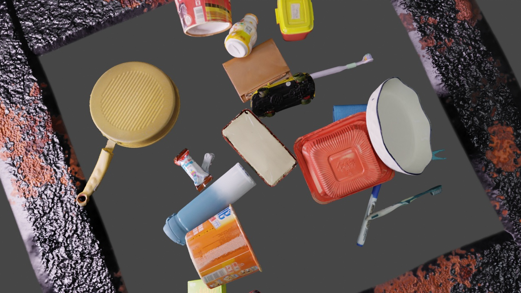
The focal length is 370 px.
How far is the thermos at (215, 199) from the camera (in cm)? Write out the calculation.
Opposite edges: (168, 237), (246, 172)
Real span parallel to the image plane ≈ 22.3 cm
Span in the image = √((246 - 168)² + (237 - 172)²) = 102 px
Depth = focal length · real span / span in the image = 370 · 22.3 / 102 = 80.9 cm
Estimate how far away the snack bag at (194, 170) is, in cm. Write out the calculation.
Opposite edges: (184, 148), (211, 180)
Real span parallel to the image plane ≈ 9.3 cm
Span in the image = √((211 - 184)² + (180 - 148)²) = 42 px
Depth = focal length · real span / span in the image = 370 · 9.3 / 42 = 81.9 cm
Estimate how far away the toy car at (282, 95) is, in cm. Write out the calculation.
Opposite edges: (251, 106), (314, 84)
Real span parallel to the image plane ≈ 15.2 cm
Span in the image = √((314 - 251)² + (106 - 84)²) = 67 px
Depth = focal length · real span / span in the image = 370 · 15.2 / 67 = 83.9 cm
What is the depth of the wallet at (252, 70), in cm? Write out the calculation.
Opposite edges: (232, 84), (283, 57)
Real span parallel to the image plane ≈ 13.2 cm
Span in the image = √((283 - 232)² + (84 - 57)²) = 58 px
Depth = focal length · real span / span in the image = 370 · 13.2 / 58 = 84.2 cm
